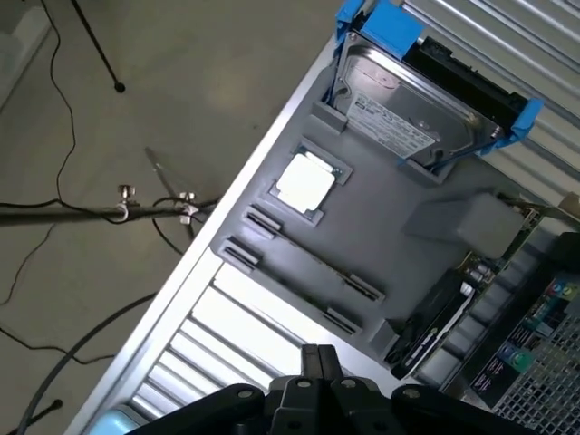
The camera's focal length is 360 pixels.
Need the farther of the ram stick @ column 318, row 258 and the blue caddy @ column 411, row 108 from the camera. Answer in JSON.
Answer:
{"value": "ram stick"}
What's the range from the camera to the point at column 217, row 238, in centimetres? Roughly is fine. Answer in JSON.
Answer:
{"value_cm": 34}
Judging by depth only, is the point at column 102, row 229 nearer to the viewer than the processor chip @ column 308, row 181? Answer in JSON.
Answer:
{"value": false}
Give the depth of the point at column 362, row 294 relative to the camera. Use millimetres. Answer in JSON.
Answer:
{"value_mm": 314}
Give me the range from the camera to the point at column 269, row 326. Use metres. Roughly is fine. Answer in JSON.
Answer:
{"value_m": 0.35}
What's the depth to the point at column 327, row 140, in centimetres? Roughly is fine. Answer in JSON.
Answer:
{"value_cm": 33}
